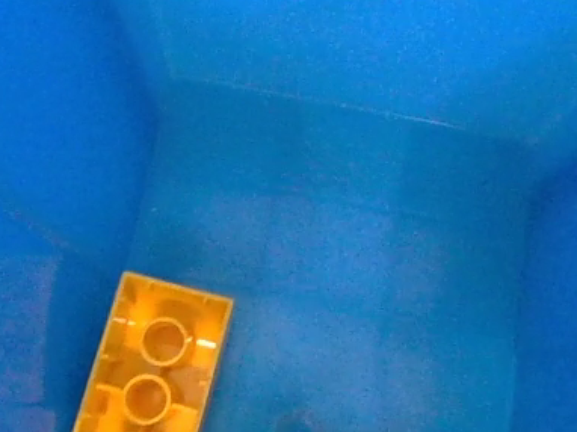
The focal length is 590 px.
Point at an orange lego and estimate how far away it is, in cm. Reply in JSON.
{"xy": [148, 388], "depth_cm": 15.9}
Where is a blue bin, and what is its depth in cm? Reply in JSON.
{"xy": [456, 153], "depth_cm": 19.9}
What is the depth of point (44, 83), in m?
0.113
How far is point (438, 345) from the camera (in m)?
0.189
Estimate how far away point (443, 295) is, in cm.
19.2
